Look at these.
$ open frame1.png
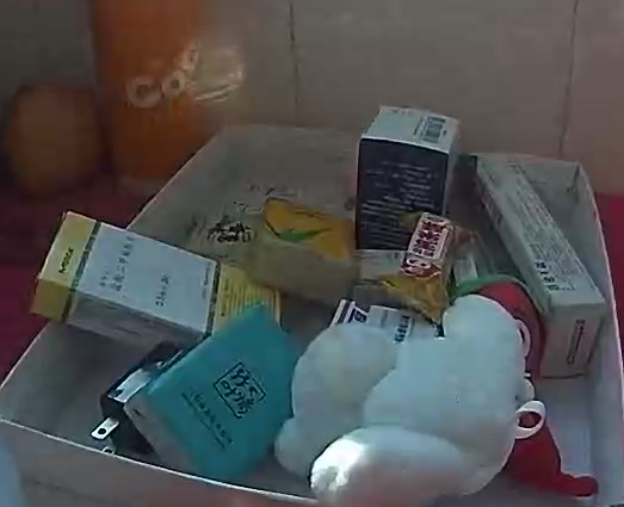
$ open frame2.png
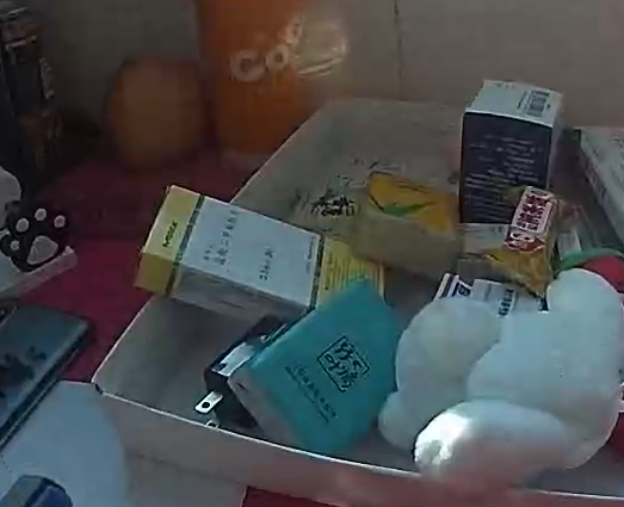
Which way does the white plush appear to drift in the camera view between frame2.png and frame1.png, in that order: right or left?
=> Left
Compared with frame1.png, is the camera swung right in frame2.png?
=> No
